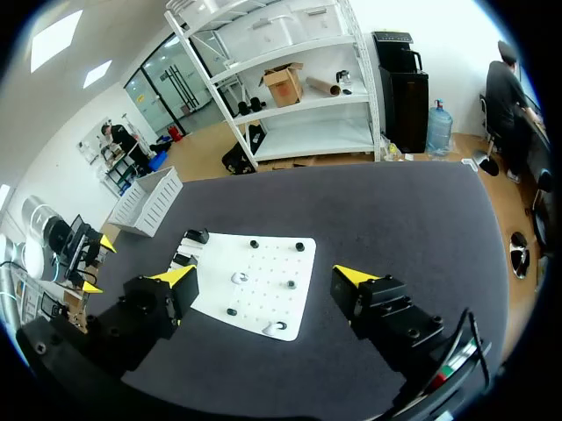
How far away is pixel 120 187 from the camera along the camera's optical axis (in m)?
2.946

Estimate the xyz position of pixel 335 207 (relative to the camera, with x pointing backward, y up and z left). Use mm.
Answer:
(-313, -5, -116)

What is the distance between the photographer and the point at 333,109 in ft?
5.192

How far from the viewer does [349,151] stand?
134.9 cm

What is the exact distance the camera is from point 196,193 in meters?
0.524

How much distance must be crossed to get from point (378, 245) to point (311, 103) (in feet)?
3.865

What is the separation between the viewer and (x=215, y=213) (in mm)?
424

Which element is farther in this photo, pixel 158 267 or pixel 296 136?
pixel 296 136

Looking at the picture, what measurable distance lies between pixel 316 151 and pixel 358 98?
58.4 centimetres

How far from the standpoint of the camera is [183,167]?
272.2 cm

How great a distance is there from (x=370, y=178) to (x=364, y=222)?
104 millimetres

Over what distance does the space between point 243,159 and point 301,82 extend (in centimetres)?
93.6

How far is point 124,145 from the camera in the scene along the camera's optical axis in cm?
273.0

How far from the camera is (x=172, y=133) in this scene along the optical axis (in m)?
3.859

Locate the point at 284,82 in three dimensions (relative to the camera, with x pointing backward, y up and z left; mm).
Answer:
(-1043, 813, -100)

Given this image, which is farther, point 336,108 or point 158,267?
point 336,108

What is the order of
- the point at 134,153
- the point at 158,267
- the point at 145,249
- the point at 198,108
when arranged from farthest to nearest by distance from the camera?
the point at 198,108
the point at 134,153
the point at 145,249
the point at 158,267

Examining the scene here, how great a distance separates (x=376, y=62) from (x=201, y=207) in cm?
168.1

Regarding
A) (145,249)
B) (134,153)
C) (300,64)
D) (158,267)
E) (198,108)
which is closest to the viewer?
(158,267)

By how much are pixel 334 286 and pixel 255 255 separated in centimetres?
21.7

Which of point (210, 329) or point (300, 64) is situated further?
point (300, 64)

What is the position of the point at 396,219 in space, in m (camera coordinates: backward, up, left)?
(-0.249, -0.024, -0.204)

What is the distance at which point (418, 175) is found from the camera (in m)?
0.278
